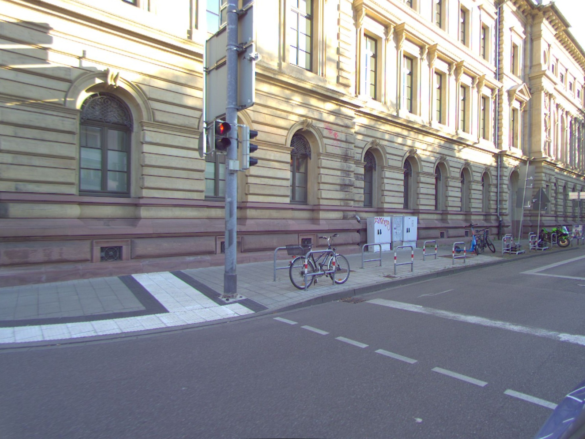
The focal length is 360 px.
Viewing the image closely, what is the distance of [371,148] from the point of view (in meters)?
16.0

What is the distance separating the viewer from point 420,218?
18.1 metres

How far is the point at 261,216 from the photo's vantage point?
11.2 m

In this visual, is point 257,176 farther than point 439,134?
No

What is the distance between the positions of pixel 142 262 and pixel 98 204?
167 centimetres

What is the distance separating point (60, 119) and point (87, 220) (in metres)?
2.20

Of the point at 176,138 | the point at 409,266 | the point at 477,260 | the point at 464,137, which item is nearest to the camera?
the point at 176,138

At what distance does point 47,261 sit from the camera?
24.5ft

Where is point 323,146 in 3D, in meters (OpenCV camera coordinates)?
(1.10, -2.51, 13.01)

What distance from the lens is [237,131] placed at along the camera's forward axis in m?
7.05

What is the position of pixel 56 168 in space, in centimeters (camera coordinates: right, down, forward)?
(-503, -105, 766)

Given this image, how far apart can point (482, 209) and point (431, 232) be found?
21.8 ft

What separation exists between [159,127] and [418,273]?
7680 mm

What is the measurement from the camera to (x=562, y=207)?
101 feet

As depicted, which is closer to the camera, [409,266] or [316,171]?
[409,266]

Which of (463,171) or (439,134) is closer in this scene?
(439,134)

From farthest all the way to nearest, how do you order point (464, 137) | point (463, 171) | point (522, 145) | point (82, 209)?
1. point (522, 145)
2. point (463, 171)
3. point (464, 137)
4. point (82, 209)

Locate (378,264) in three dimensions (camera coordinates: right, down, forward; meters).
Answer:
(2.56, 1.29, 10.91)

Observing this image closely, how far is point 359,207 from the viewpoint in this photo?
48.5ft

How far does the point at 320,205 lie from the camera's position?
12887 millimetres

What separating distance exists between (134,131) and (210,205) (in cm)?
276

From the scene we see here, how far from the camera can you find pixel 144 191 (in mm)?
8890

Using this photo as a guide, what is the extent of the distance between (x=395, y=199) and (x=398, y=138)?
272cm
